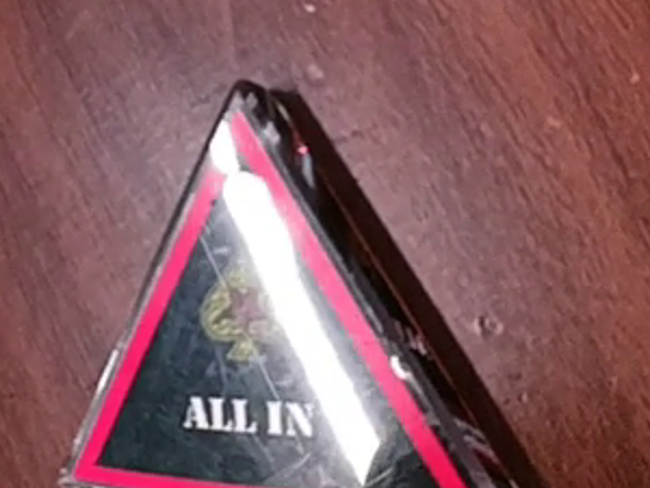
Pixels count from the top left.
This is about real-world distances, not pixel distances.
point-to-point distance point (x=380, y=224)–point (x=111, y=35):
2.1 inches
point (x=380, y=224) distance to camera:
3.9 inches
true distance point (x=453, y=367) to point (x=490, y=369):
0.2 inches
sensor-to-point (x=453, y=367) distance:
3.8 inches
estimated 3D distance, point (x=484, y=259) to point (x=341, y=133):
1.0 inches
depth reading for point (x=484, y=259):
3.8 inches
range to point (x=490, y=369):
3.8 inches
